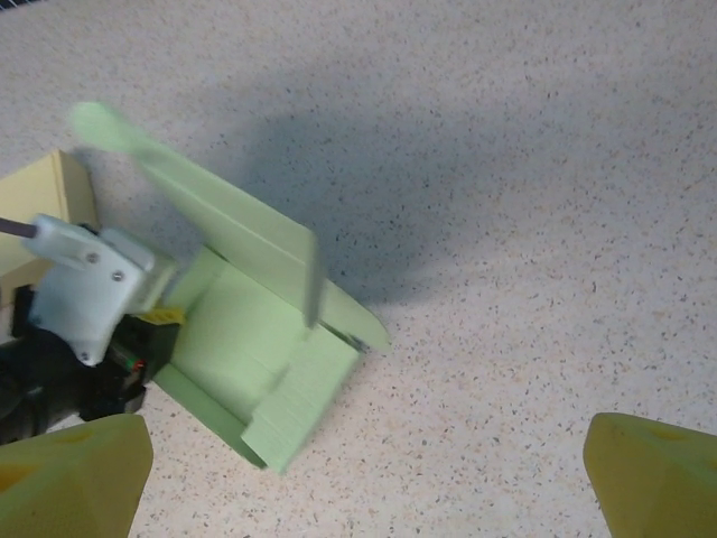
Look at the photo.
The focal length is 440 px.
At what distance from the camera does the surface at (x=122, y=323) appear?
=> 289 millimetres.
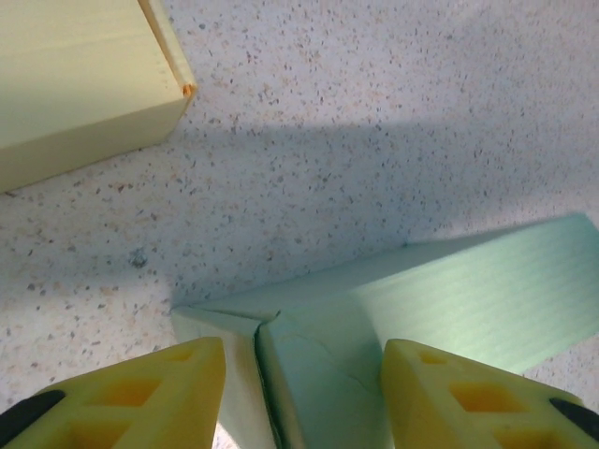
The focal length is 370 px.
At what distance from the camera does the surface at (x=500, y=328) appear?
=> 118 millimetres.
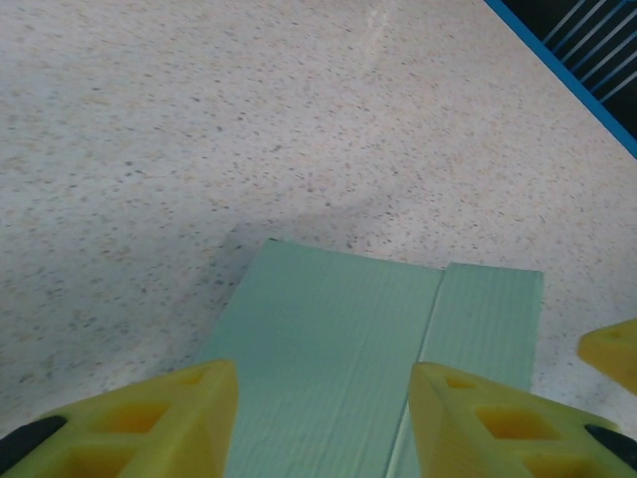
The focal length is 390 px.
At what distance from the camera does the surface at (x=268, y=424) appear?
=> 160 millimetres.
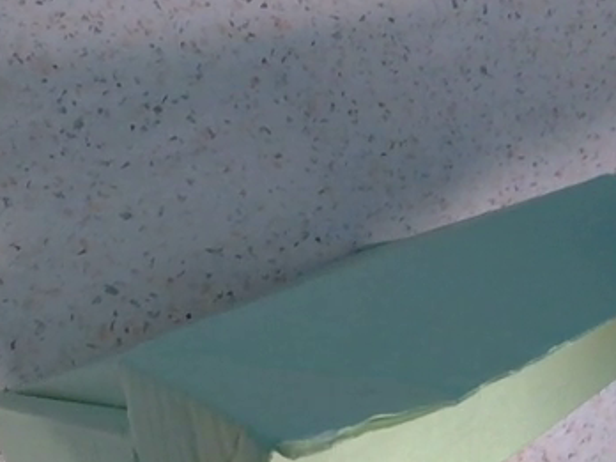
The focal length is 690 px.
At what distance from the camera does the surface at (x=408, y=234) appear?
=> 287 millimetres.
